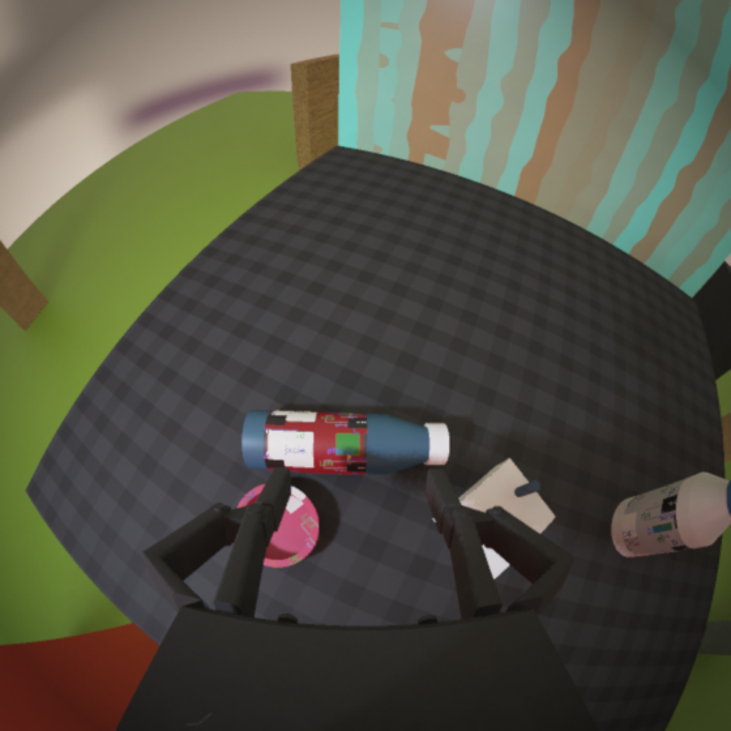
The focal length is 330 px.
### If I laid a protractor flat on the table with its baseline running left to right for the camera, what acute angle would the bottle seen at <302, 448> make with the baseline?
About 0°.

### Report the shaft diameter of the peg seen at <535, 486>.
About 8 millimetres.

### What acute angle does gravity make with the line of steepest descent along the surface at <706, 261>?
About 0°.

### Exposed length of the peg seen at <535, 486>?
About 24 millimetres.

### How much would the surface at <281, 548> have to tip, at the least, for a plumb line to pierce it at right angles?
About 0°.

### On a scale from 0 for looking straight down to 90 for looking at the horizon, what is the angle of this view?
About 30°.

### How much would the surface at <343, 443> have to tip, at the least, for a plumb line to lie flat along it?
About 75°.

